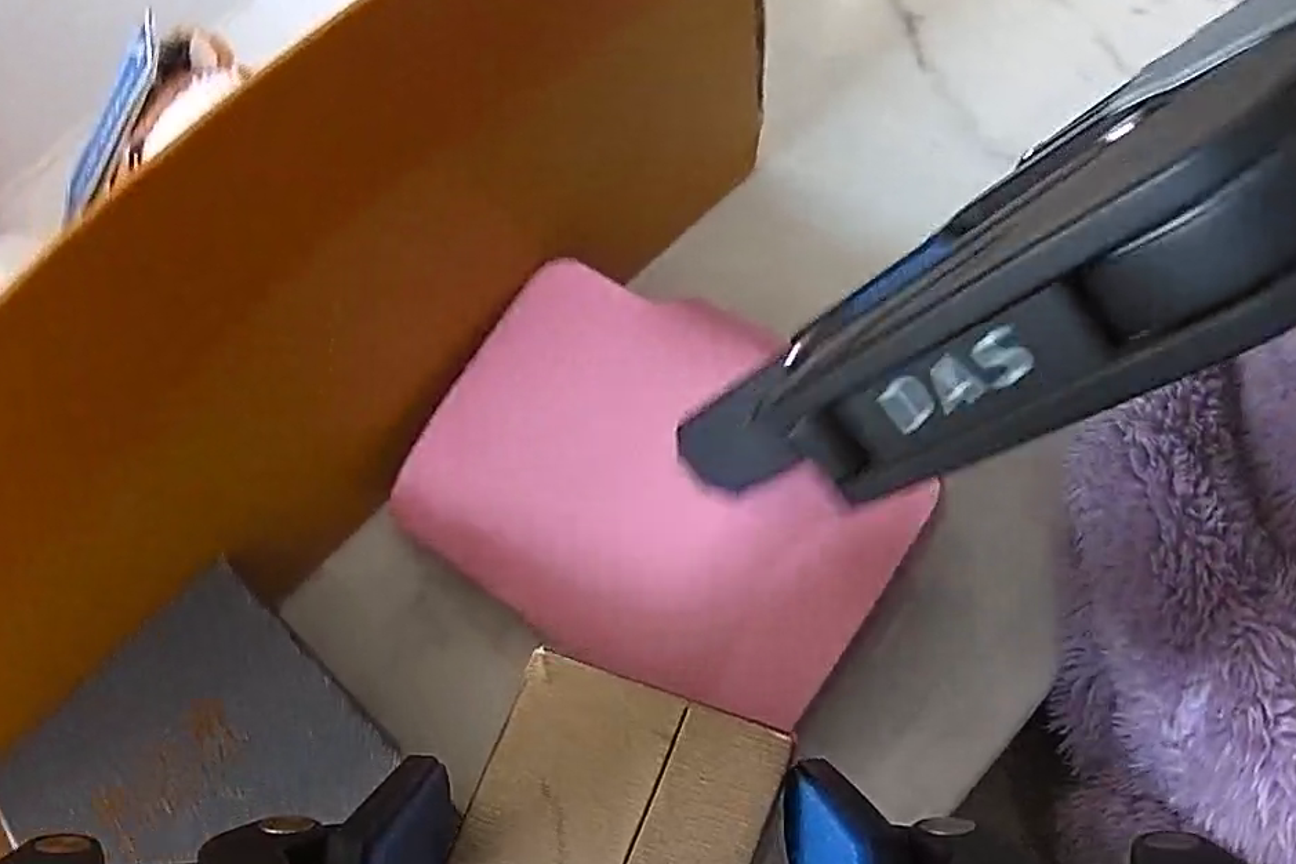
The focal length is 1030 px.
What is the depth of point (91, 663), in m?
0.190
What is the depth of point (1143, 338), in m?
0.092
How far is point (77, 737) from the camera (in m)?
0.183
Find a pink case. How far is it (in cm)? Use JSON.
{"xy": [548, 479], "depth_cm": 21.3}
